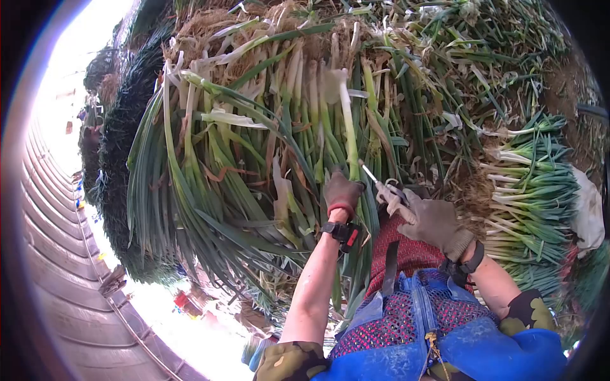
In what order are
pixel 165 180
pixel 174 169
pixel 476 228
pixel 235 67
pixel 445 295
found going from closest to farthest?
pixel 445 295 < pixel 235 67 < pixel 174 169 < pixel 165 180 < pixel 476 228

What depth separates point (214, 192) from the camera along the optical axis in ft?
1.823

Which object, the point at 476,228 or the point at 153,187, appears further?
the point at 476,228

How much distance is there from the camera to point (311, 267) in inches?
14.05

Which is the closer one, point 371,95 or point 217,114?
point 217,114

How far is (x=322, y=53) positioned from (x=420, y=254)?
724mm

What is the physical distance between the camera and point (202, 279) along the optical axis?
2112 millimetres

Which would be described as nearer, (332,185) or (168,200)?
(332,185)

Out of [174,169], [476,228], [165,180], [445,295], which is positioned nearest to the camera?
[445,295]

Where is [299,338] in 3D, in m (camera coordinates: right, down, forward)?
(-0.029, 0.205, 0.226)

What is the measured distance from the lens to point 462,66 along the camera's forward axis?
688 millimetres

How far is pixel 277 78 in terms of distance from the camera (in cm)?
51.2

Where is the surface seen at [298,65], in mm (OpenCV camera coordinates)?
(-65, -414, 523)

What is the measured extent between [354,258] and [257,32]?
68.8 cm

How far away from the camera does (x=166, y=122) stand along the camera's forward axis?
1.432 ft

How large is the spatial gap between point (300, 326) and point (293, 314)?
4.1 cm

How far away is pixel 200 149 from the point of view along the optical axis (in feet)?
1.795

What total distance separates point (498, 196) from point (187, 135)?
4.823 ft

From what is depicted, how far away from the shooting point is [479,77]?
2.156 ft

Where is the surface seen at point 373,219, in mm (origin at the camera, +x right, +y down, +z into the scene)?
(146, 62, 510)

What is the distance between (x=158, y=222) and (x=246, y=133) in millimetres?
490

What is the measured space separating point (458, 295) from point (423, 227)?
14.3 cm

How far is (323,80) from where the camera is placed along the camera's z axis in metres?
0.574
